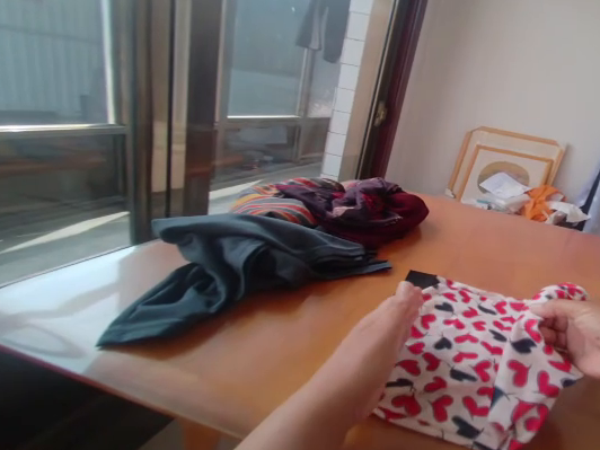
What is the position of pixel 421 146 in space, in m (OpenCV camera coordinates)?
(0.529, -0.488, 1.667)

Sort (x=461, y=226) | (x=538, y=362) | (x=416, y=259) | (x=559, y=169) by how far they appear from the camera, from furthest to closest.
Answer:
(x=559, y=169) → (x=461, y=226) → (x=416, y=259) → (x=538, y=362)

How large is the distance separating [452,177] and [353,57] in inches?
33.59

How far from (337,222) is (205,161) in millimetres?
426

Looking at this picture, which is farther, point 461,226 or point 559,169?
point 559,169

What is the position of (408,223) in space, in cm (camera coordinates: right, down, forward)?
(20.7, 0.5, 75.5)

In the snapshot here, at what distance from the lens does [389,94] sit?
143.3cm

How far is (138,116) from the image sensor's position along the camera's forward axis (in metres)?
0.935

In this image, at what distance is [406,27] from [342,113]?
1.884ft

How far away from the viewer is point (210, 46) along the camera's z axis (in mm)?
788

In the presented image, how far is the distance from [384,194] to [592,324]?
52.6 cm

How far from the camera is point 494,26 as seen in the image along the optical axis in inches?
47.13

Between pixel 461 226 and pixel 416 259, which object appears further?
pixel 461 226

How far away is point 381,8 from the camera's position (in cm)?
123.9

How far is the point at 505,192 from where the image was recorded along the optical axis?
4.596 ft

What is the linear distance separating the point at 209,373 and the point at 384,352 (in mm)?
215

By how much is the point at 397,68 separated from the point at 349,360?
146.3 centimetres

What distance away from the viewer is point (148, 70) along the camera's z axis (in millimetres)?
863

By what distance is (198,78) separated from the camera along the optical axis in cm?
82.8

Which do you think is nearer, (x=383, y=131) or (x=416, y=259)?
(x=416, y=259)

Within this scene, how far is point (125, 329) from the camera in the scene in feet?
1.767

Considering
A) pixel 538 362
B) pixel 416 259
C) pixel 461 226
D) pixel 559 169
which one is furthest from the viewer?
pixel 559 169

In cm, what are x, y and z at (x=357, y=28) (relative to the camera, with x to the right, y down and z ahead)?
(17.6, -104.1, 137.4)
